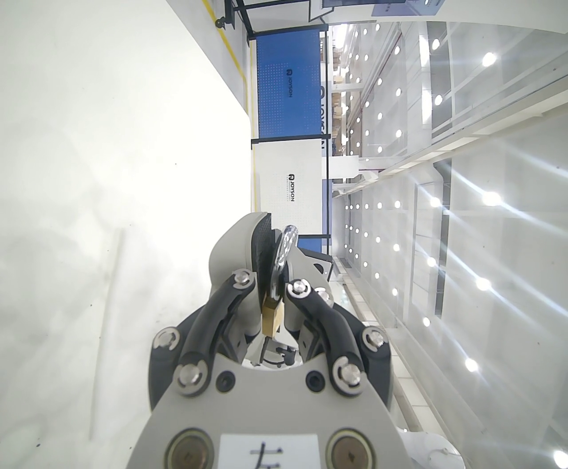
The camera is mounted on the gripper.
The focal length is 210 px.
Find the real distance, not the image one, between the point at (452,211) and the point at (293,70).
(A) 2.48 m
(B) 1.13 m
(C) 3.68 m
(D) 1.67 m
C
Of the point at (293,70) and the point at (488,302), which one is farther from the camera?
(A) the point at (293,70)
(B) the point at (488,302)
B
Need depth of the point at (401,65) from the camera.
(A) 7.35 m
(B) 4.43 m
B
